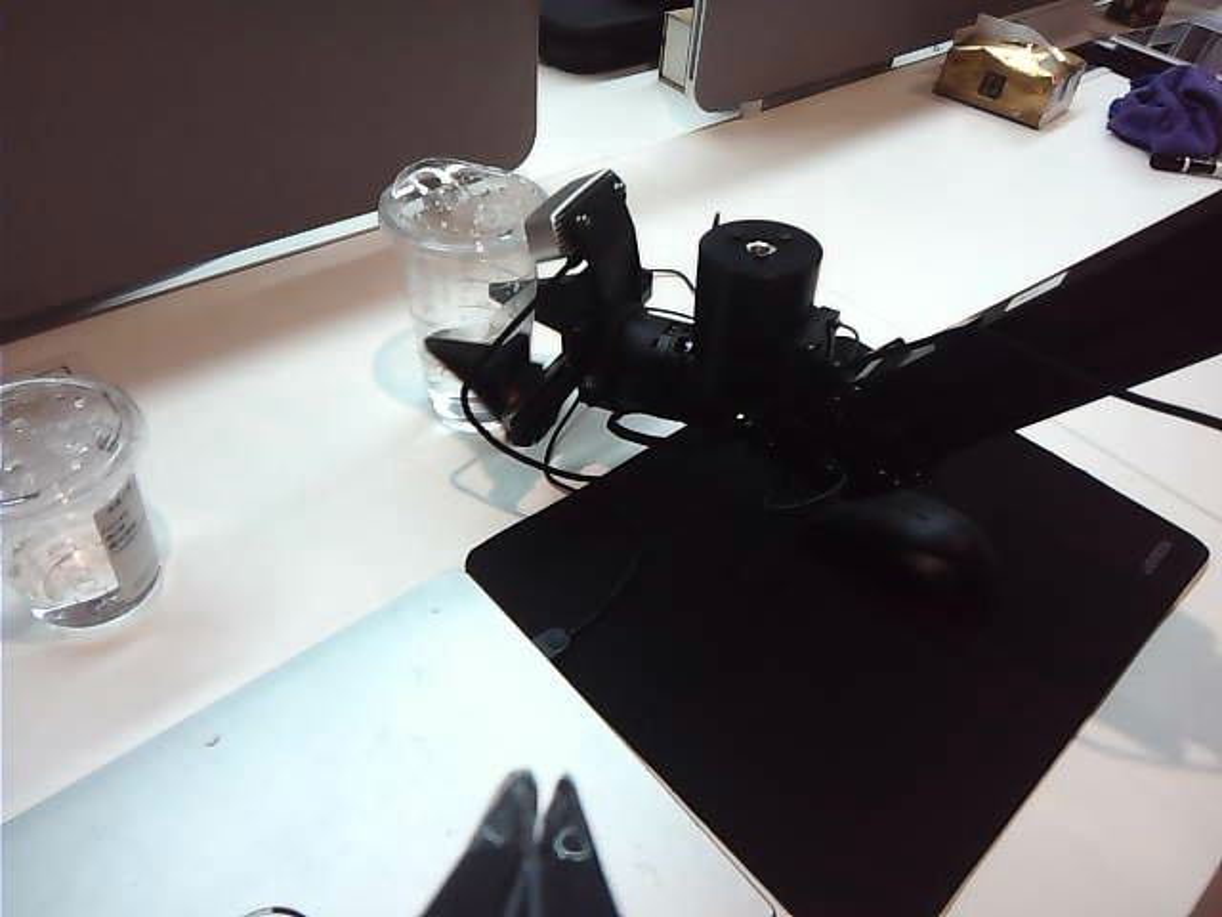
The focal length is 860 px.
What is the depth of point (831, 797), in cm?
40.2
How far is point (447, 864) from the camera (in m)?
0.35
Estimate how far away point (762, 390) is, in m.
0.46
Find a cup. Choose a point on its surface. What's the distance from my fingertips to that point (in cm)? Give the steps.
Where the fingertips would meet: pixel (542, 808), depth ~ 9.5 cm
Cup: pixel (83, 562), depth ~ 40.2 cm
Forward = object depth - fingertip depth = 40.2 - 9.5 = 30.7 cm
Right of the fingertips ~ -24.2 cm
Down from the fingertips ~ 0.9 cm
Straight-line distance = sqrt(forward**2 + right**2 + down**2) = sqrt(30.7**2 + (-24.2)**2 + 0.9**2) = 39.1 cm
